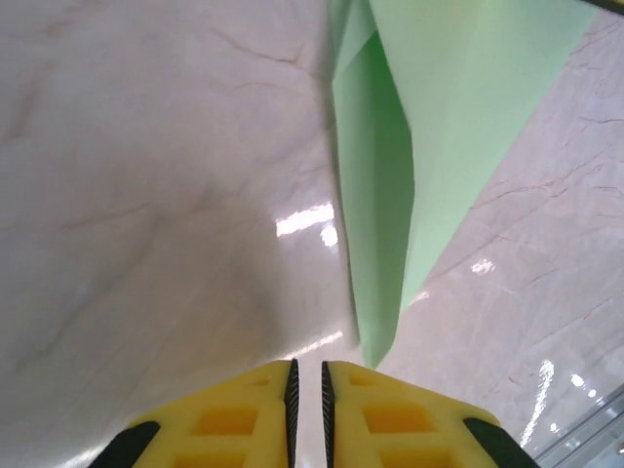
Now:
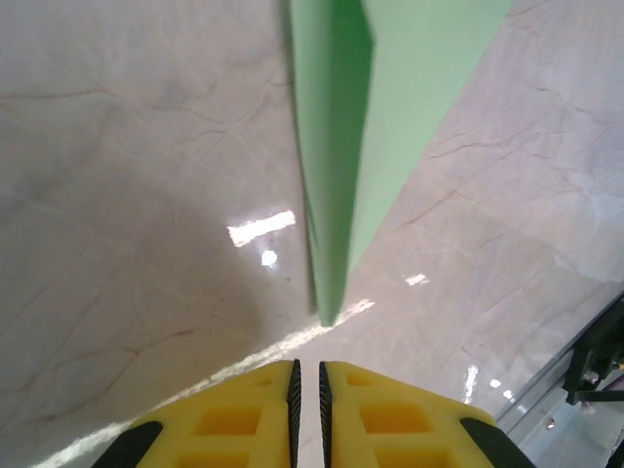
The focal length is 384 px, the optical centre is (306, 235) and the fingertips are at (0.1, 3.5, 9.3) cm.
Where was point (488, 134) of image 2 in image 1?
[537, 176]
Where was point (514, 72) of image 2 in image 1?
[568, 111]
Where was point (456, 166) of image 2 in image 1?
[498, 212]
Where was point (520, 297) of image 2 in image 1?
[580, 326]
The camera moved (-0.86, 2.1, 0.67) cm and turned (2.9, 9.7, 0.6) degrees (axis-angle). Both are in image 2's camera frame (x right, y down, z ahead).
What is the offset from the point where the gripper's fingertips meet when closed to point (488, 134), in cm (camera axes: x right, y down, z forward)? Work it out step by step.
Match in image 1: (537, 176)
Lens distortion: small
Without the rotation = (537, 176) rotated by (-2.9, -9.7, -0.6) degrees = (454, 198)
Shift in y = 198 − 134 = 64 px
Pixels from centre = 198 − 235 = -37 px
Depth = (focal length × move down − pixels from centre × move ahead) / shift = (384 × 2.1 − (-37) × 0.67) / 64 = (806.4 − (-24.79)) / 64 = 831.19 / 64 = 13.0 cm
Right of the camera = (x − centre x) × depth / focal length = (488 − 306) × 13.0 / 384 = 6.2 cm
Down from the camera = (y − centre y) × depth / focal length = (134 − 235) × 13.0 / 384 = -3.4 cm
From the fingertips = (right, down, depth) − fingertips = (6.2, -3.4, 13.0) − (0.1, 3.5, 9.3) = (6.1, -6.9, 3.7) cm
Would the fingertips close on that exact spot? no
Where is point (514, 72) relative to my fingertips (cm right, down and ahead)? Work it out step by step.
Match in image 1: (568, 111)
Lens distortion: small
Without the rotation = (568, 111) rotated by (-2.9, -9.7, -0.6) degrees = (478, 140)
Shift in y = 140 − 72 = 68 px
Pixels from centre = 140 − 235 = -95 px
Depth = (focal length × move down − pixels from centre × move ahead) / shift = (384 × 2.1 − (-95) × 0.67) / 68 = (806.4 − (-63.65)) / 68 = 870.05 / 68 = 12.8 cm
Right of the camera = (x − centre x) × depth / focal length = (514 − 306) × 12.8 / 384 = 6.9 cm
Down from the camera = (y − centre y) × depth / focal length = (72 − 235) × 12.8 / 384 = -5.4 cm
From the fingertips = (right, down, depth) − fingertips = (6.9, -5.4, 12.8) − (0.1, 3.5, 9.3) = (6.8, -8.9, 3.5) cm
Would the fingertips close on that exact spot? no
